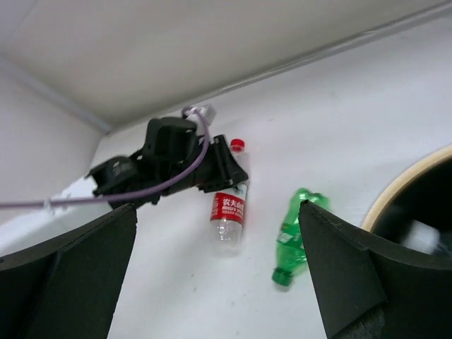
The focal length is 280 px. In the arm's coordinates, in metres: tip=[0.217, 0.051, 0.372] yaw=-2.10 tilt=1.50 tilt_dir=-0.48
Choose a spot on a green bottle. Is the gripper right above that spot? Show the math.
Green bottle: pixel (291, 256)
Where the gripper would land: (349, 305)
Error right in the image: about -0.065 m
Error up in the image: about 0.073 m
Image right, in the arm's axes = (cos(yaw), sin(yaw)) = (cos(-2.10), sin(-2.10)) = (-0.505, -0.863)
Image up, in the arm's axes = (-sin(yaw), cos(yaw)) = (0.863, -0.505)
Move = error right * image right + error up * image up = -0.065 * (-0.505, -0.863) + 0.073 * (0.863, -0.505) = (0.096, 0.019) m
New position = tip + move = (0.217, 0.051) + (0.096, 0.019) = (0.313, 0.070) m
Distance to move = sqrt(0.096^2 + 0.019^2) = 0.098 m
Lined up (within 0.02 m)? 0.098 >= 0.02, so no
